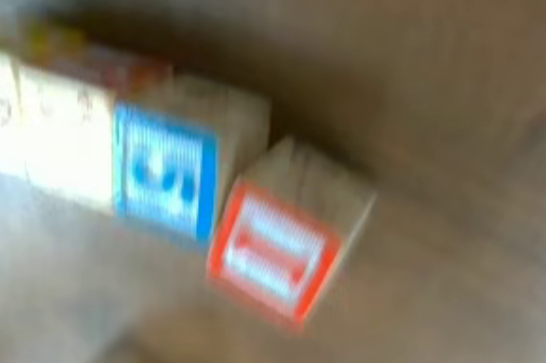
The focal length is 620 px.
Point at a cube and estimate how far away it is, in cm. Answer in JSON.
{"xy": [299, 205], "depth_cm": 14.8}
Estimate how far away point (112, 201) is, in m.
0.17
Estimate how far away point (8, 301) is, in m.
0.26
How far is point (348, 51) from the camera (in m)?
0.15
